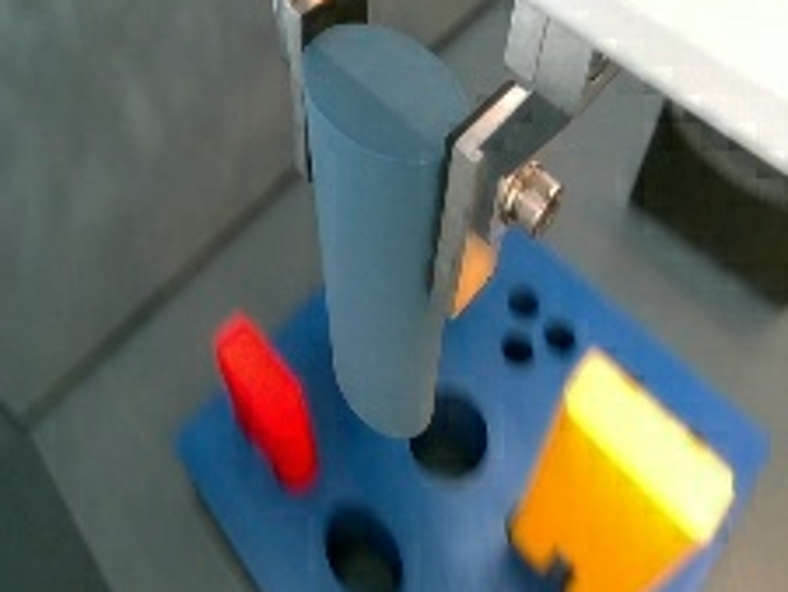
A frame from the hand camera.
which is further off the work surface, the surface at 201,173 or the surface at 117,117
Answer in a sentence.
Of the surface at 201,173 and the surface at 117,117, the surface at 117,117 is higher.
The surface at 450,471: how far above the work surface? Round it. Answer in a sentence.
Relative to the work surface, the height of the surface at 450,471 is 0 cm.
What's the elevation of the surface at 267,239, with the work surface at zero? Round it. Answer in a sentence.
Relative to the work surface, the height of the surface at 267,239 is 0 cm.
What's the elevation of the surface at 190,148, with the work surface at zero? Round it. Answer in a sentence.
The surface at 190,148 is 5 cm above the work surface.
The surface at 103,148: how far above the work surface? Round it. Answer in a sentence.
The surface at 103,148 is 7 cm above the work surface.
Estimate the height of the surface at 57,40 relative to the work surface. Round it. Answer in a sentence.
Relative to the work surface, the height of the surface at 57,40 is 11 cm.
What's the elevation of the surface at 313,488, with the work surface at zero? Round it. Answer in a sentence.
Measured up from the work surface, the surface at 313,488 is at 5 cm.
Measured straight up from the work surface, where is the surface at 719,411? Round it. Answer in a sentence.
Relative to the work surface, the height of the surface at 719,411 is 5 cm.
